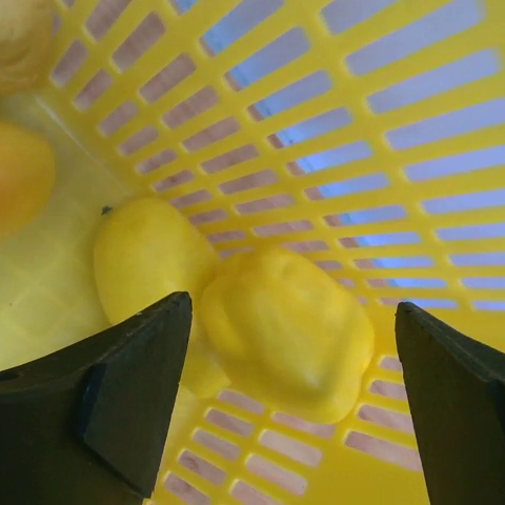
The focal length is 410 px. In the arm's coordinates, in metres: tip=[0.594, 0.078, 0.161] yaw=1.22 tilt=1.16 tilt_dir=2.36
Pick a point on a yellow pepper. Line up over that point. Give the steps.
Yellow pepper: at (290, 337)
Where the gripper would land: (227, 305)
Error right in the image ≈ 0.021 m
Error up in the image ≈ -0.014 m
Image right, in the arm's axes = (cos(yaw), sin(yaw)) = (cos(1.22), sin(1.22)) = (0.344, 0.939)
Image up, in the arm's axes = (-sin(yaw), cos(yaw)) = (-0.939, 0.344)
Move = error right × image right + error up × image up = 0.021 × (0.344, 0.939) + (-0.014) × (-0.939, 0.344) = (0.020, 0.015) m
New position = tip + move = (0.594, 0.078) + (0.020, 0.015) = (0.614, 0.093) m
Length of the move = √(0.020² + 0.015²) = 0.025 m
Lined up to begin with (within 0.02 m)? 0.025 ≥ 0.02, so no
